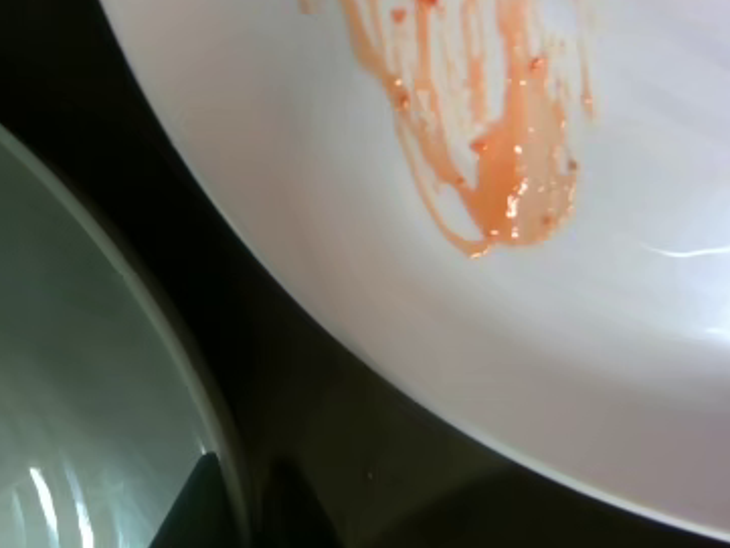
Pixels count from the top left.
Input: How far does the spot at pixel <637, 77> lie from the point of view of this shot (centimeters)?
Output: The spot at pixel <637, 77> sits about 7.8 cm away.
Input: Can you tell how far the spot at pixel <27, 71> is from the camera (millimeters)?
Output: 94 mm or so.
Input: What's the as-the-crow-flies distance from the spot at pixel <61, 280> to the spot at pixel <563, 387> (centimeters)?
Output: I get 7.4 cm.
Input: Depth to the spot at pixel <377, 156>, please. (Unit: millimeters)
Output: It's roughly 80 mm from the lens.
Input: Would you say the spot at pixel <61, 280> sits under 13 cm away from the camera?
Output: Yep
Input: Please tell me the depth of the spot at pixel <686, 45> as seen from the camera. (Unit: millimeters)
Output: That's 79 mm.
